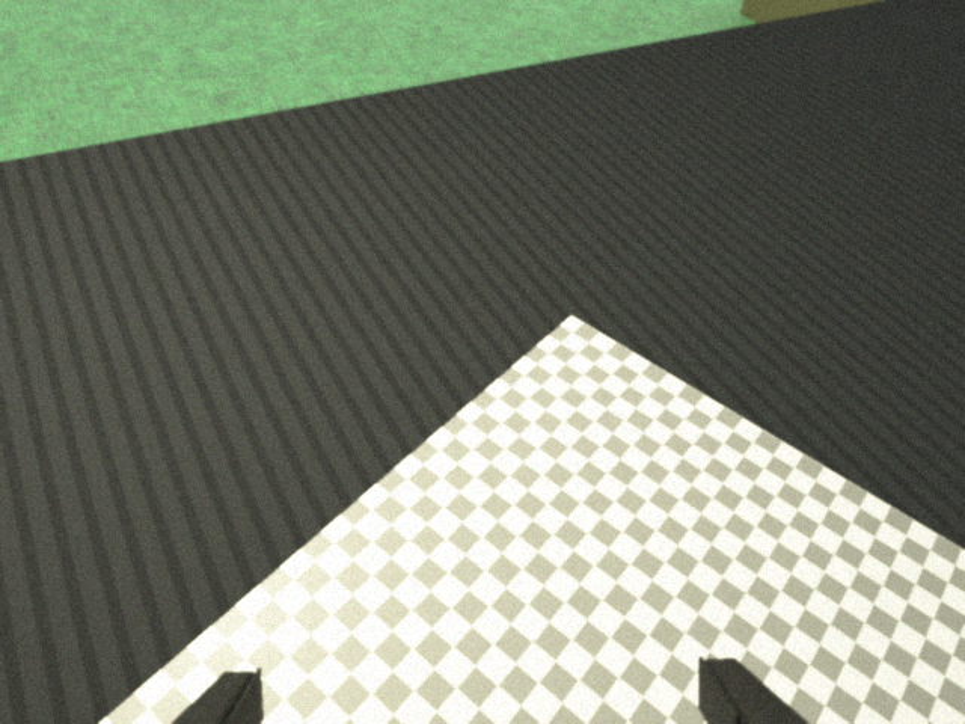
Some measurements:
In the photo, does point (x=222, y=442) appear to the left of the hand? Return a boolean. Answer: true
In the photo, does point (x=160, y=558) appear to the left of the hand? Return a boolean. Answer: true
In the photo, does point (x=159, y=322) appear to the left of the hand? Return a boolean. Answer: true
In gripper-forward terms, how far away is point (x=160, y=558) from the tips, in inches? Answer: 7.9 inches more.
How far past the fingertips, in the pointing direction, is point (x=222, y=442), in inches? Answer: Around 10.0 inches forward.
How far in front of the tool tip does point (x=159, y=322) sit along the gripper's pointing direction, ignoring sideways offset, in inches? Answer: I'd say 12.5 inches.
